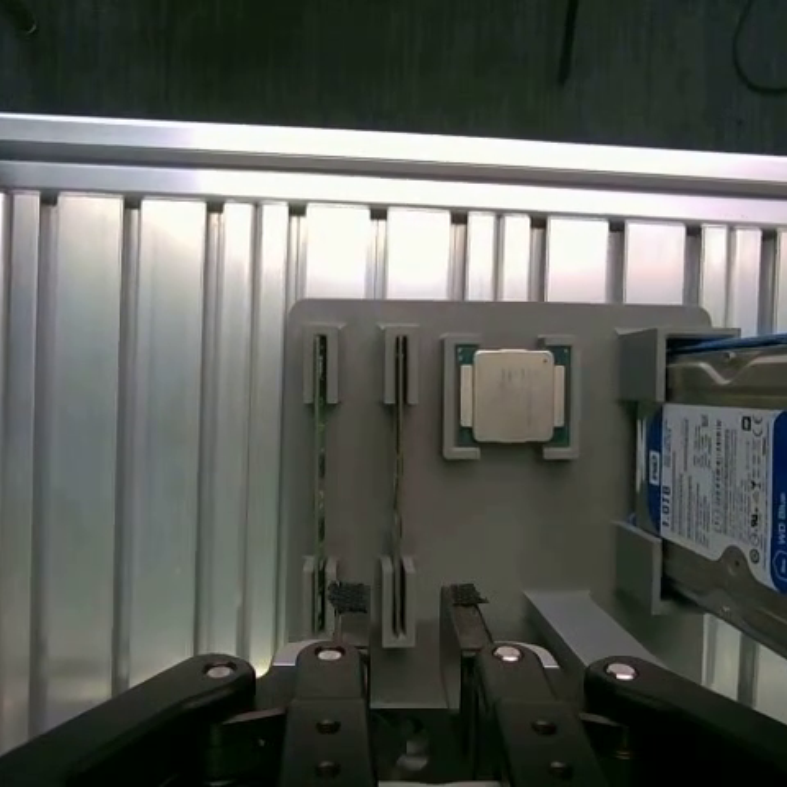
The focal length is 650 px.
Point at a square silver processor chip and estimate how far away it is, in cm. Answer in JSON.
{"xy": [520, 384], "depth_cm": 30.0}
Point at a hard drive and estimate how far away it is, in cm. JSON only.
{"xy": [771, 471], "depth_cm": 21.2}
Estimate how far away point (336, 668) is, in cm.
10.3
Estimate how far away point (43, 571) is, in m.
0.31
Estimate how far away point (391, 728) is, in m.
0.28
